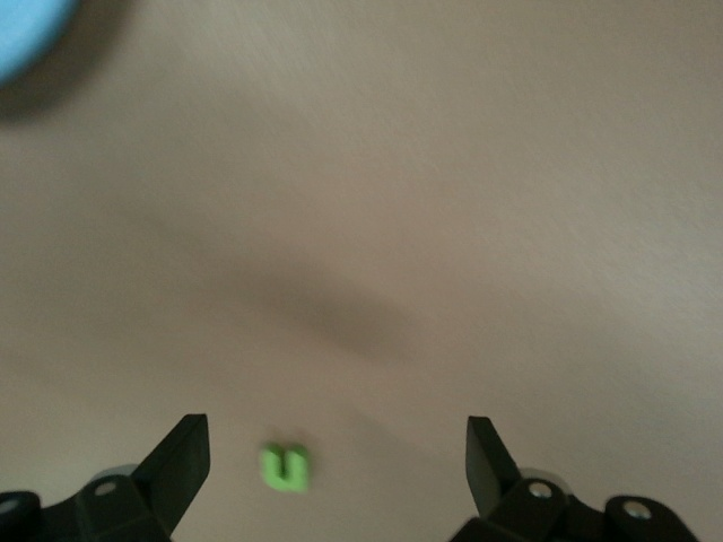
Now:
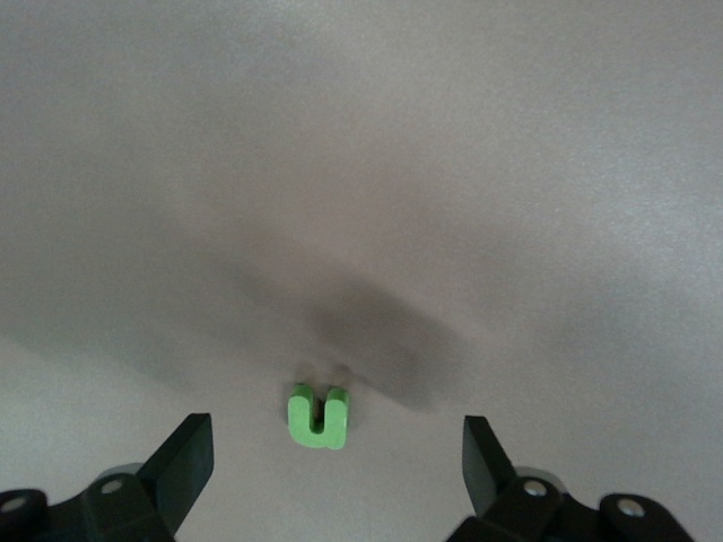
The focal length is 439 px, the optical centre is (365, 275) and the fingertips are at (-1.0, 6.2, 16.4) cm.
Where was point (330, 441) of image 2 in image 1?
[295, 486]
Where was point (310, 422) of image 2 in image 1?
[278, 471]
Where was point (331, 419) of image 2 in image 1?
[295, 469]
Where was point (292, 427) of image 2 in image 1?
[263, 473]
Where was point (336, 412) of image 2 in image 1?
[296, 463]
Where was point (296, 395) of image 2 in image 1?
[265, 449]
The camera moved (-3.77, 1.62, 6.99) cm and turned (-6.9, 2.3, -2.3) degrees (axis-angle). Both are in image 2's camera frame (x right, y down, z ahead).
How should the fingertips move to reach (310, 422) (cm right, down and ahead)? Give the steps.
In image 1: (278, 471)
Lens distortion: small
With the camera's turn undone = (278, 471) rotated by (6.9, -2.3, 2.3) degrees = (257, 408)
Parallax in x = 257 - 310 = -53 px
Pixels from centre = 257 - 365 = -108 px
Depth = (focal length × move right - pixels from centre × move ahead) / parallax = (439 × (-3.77) - (-108) × 6.99) / (-53) = (-1655.03 - (-754.92)) / (-53) = -900.11 / (-53) = 17.0 cm
Right of the camera = (x - centre x) × depth / focal length = (310 - 365) × 17.0 / 439 = -2.1 cm
Down from the camera = (y - centre y) × depth / focal length = (422 - 275) × 17.0 / 439 = 5.7 cm
Offset = (right, down, depth) - fingertips = (-2.1, 5.7, 17.0) - (-1.0, 6.2, 16.4) = (-1.1, -0.5, 0.6) cm
Between the fingers? maybe
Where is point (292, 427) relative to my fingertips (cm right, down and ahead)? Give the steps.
In image 1: (263, 473)
Lens distortion: small
With the camera's turn undone = (263, 473) rotated by (6.9, -2.3, 2.3) degrees = (243, 410)
Parallax in x = 243 - 292 = -49 px
Pixels from centre = 243 - 365 = -122 px
Depth = (focal length × move right - pixels from centre × move ahead) / parallax = (439 × (-3.77) - (-122) × 6.99) / (-49) = (-1655.03 - (-852.78)) / (-49) = -802.25 / (-49) = 16.4 cm
Right of the camera = (x - centre x) × depth / focal length = (292 - 365) × 16.4 / 439 = -2.7 cm
Down from the camera = (y - centre y) × depth / focal length = (427 - 275) × 16.4 / 439 = 5.7 cm
Offset = (right, down, depth) - fingertips = (-2.7, 5.7, 16.4) - (-1.0, 6.2, 16.4) = (-1.7, -0.5, 0.0) cm
Between the fingers? yes
